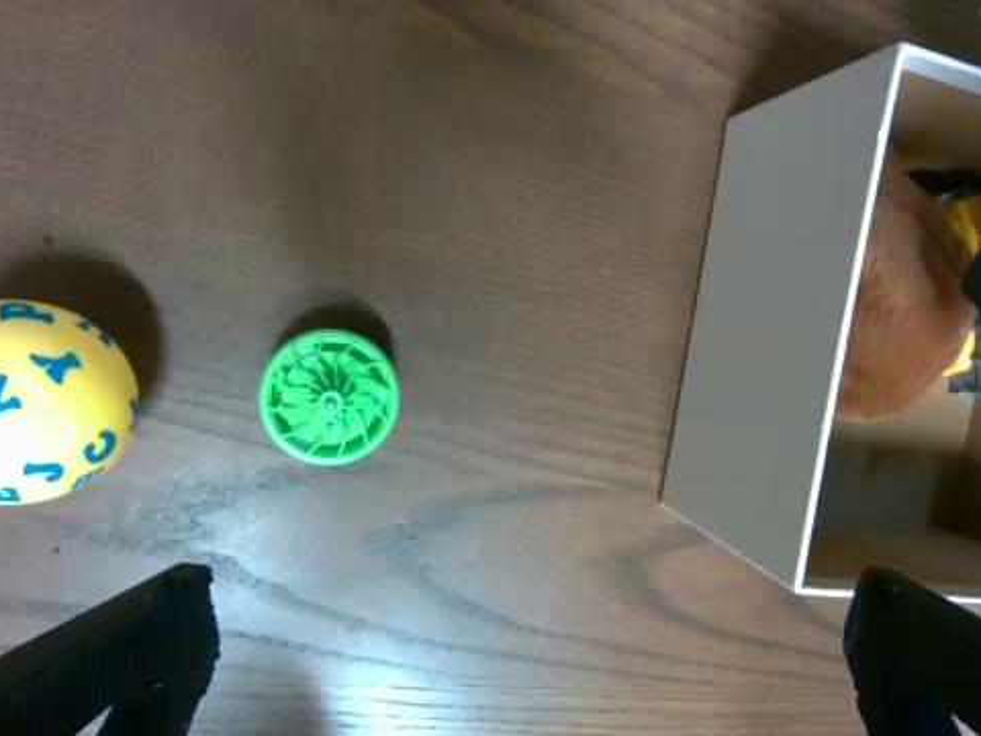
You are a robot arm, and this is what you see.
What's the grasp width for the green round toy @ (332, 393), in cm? roughly 5.1 centimetres
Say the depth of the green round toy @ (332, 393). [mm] The camera is 249 millimetres from the green round toy @ (332, 393).
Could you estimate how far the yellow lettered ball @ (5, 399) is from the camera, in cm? Maybe 18.8 centimetres.
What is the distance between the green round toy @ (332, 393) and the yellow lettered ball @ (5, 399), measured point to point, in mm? About 98 millimetres apart.
